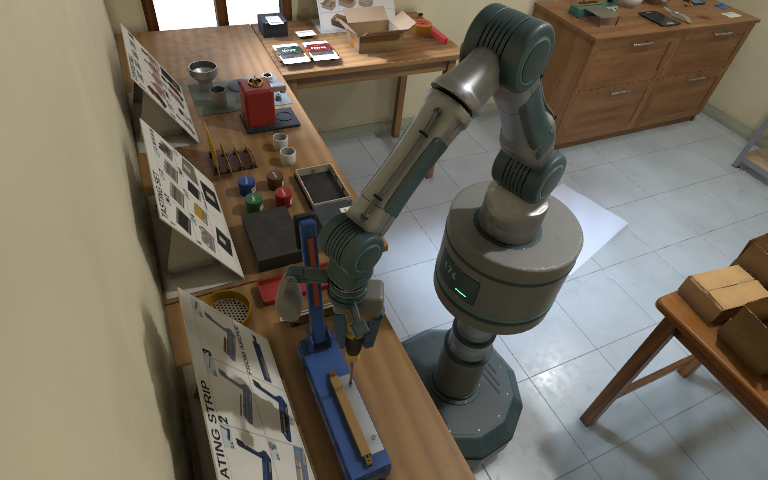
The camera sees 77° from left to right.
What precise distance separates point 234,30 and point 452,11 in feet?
4.305

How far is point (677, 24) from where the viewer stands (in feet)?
9.801

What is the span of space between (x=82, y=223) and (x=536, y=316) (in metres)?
1.045

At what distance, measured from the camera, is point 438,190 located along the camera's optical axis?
114.55 inches

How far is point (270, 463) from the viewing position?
2.702 ft

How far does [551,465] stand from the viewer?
1800 millimetres

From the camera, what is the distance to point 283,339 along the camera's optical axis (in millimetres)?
1153

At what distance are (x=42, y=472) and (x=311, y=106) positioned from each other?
9.274 ft

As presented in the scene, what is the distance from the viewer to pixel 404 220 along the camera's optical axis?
8.825 feet

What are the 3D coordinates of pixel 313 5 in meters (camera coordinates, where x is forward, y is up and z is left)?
(2.525, 1.230, 0.370)

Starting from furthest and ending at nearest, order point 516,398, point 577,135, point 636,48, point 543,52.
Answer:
point 577,135
point 636,48
point 516,398
point 543,52

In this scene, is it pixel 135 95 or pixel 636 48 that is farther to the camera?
pixel 636 48

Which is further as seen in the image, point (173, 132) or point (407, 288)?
point (407, 288)

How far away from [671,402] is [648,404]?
0.108 metres

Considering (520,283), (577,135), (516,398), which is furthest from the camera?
(577,135)

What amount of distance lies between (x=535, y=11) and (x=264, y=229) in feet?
8.674

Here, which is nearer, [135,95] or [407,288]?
[135,95]

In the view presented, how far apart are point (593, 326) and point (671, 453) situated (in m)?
0.600

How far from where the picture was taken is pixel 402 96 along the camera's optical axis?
3059mm

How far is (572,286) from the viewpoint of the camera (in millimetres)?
2453

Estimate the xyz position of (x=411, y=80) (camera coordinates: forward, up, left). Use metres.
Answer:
(3.112, 1.031, -0.178)

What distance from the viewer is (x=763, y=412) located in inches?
47.90

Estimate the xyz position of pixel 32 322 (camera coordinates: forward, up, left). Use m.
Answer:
(0.321, -0.055, 0.234)
